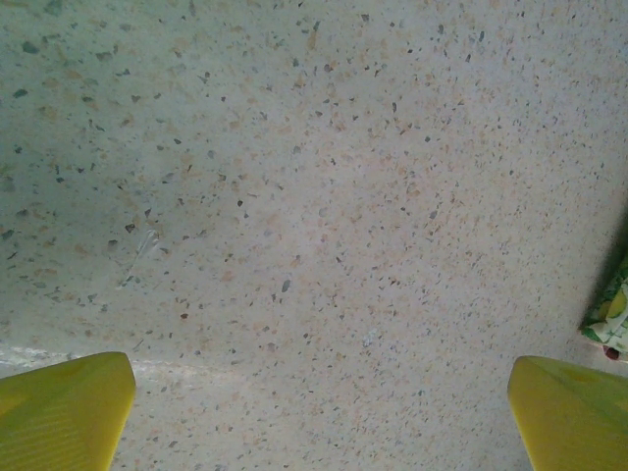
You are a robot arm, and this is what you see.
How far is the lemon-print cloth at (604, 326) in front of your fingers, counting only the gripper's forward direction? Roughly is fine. 192 millimeters.
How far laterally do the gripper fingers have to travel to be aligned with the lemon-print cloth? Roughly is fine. 247 millimeters right.
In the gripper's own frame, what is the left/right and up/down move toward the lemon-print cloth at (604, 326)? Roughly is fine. 247 millimeters right, 146 millimeters down.
